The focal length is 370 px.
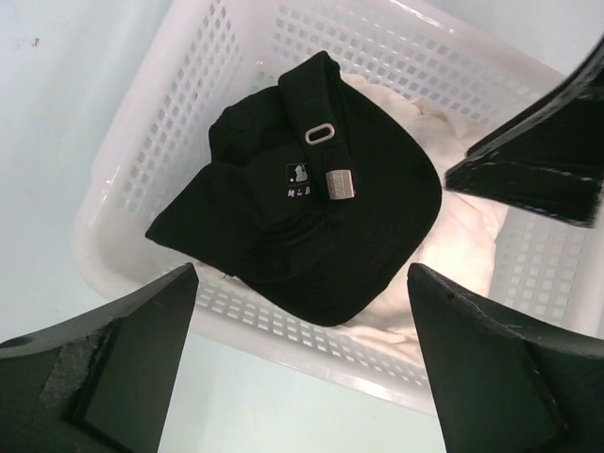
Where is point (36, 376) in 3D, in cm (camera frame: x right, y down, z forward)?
(-4.7, 2.3, 6.1)

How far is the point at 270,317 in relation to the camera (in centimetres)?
25.3

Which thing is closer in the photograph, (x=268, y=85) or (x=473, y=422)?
(x=473, y=422)

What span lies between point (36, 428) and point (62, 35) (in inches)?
14.74

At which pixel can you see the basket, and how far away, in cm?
(142, 142), 22.3 cm

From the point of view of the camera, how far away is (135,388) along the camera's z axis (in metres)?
0.097

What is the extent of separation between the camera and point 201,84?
0.267 metres

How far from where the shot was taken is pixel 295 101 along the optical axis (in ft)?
0.853

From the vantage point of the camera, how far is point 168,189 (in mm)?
274

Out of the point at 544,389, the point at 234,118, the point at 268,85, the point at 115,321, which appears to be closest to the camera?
the point at 544,389

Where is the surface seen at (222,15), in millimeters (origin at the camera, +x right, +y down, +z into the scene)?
(-65, -155, 257)

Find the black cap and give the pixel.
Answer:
[311,227]

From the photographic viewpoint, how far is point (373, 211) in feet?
0.890

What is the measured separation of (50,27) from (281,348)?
13.57 inches

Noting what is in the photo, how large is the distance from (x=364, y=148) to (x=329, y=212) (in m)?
0.059

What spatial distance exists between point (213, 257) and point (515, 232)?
276mm

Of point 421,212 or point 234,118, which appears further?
point 421,212

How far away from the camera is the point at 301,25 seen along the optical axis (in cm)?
29.5

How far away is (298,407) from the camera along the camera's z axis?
32.4cm
